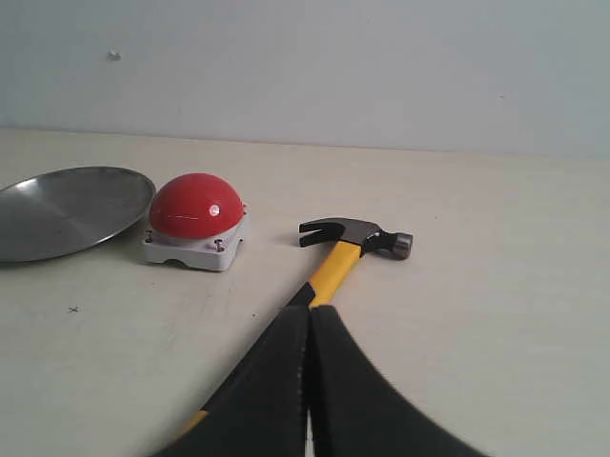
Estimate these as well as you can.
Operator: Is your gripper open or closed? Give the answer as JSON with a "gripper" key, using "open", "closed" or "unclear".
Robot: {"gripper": "closed"}
Operator: Depth comparison between the plate at pixel (68, 209) and the hammer at pixel (335, 267): which is farther? Use a full sentence.
Robot: Of the plate at pixel (68, 209) and the hammer at pixel (335, 267), the more distant from the viewpoint is the plate.
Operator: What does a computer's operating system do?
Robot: It manages the computer's hardware and lets other programs run on it.
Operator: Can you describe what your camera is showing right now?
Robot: Several objects, including a hammer, a big push button and a round metallic dish or pan, sit on a pale tabletop, with a dark pointed shape in the foreground.
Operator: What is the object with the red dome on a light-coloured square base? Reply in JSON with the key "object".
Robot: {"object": "push button"}
Operator: Find which of the point at (169, 363) and the red button at pixel (194, 205) lies farther from the camera. Use a full sentence.
Robot: As for the point at (169, 363) and the red button at pixel (194, 205), the farther away is the red button at pixel (194, 205).
